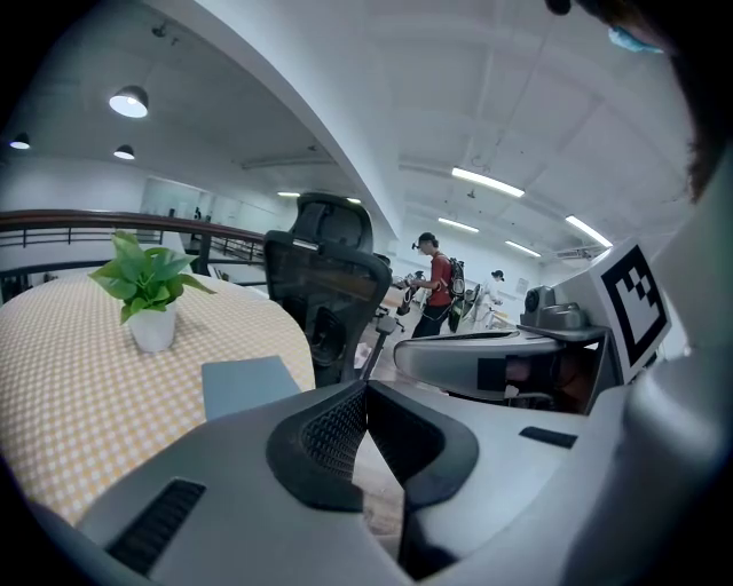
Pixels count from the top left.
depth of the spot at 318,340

65.1 centimeters

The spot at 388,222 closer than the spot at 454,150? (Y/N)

N

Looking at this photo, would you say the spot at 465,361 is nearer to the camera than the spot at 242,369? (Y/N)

Y

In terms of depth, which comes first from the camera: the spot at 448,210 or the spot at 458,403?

the spot at 458,403

